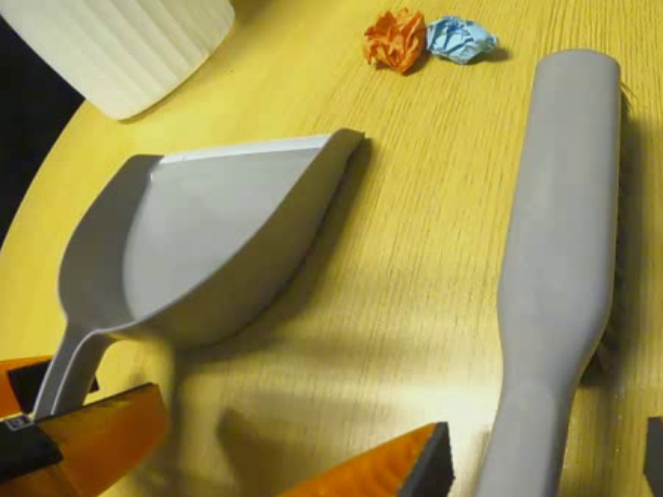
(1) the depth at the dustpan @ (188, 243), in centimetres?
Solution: 30.7 cm
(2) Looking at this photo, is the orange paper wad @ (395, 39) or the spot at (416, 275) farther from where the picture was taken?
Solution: the orange paper wad @ (395, 39)
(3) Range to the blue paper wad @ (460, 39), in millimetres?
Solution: 246 mm
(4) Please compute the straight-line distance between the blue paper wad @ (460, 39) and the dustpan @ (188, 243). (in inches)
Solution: 8.7 in
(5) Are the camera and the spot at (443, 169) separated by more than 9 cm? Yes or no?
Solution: yes
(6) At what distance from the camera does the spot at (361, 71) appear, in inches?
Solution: 11.8 in
